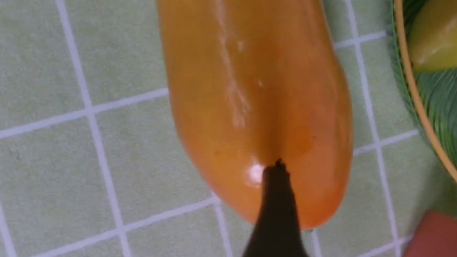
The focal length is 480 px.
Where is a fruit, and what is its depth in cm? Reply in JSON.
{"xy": [249, 62], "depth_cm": 13.7}
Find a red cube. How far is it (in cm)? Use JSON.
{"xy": [434, 240], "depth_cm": 21.2}
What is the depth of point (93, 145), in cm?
18.0
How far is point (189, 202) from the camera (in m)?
0.193
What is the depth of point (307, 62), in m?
0.141
